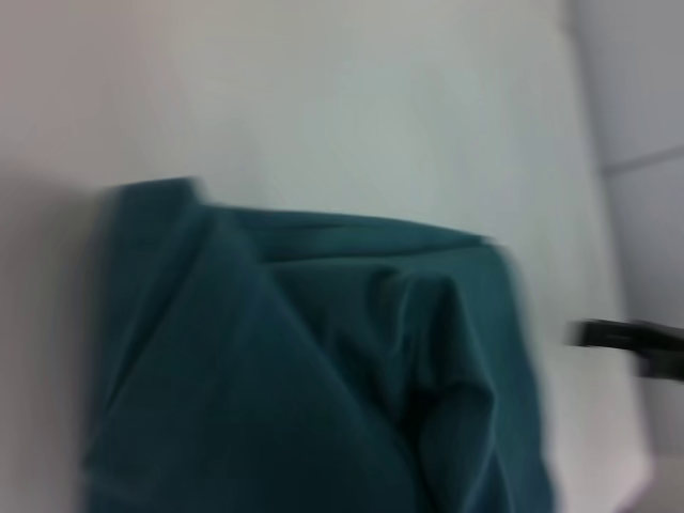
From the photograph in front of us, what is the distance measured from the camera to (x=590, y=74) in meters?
0.890

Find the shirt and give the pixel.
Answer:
(298, 373)

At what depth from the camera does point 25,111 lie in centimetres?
24.8

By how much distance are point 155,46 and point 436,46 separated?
0.307m

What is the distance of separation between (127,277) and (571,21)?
32.94 inches

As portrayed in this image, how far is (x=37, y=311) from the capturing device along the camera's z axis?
0.771 ft

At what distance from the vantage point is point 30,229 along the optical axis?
0.240 meters

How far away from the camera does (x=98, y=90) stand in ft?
0.905

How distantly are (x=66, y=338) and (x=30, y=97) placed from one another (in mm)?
93

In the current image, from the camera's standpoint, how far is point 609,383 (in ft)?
2.380

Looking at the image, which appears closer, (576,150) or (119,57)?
(119,57)

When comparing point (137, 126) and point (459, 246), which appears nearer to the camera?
point (137, 126)

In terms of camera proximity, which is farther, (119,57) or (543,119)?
(543,119)

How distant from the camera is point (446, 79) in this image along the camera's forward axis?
0.551m

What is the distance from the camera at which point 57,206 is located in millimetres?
250

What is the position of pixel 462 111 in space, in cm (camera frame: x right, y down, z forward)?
(11.0, -12.9, 56.4)

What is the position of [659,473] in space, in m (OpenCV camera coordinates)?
(0.425, 0.279, 0.859)

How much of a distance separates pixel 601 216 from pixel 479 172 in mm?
350
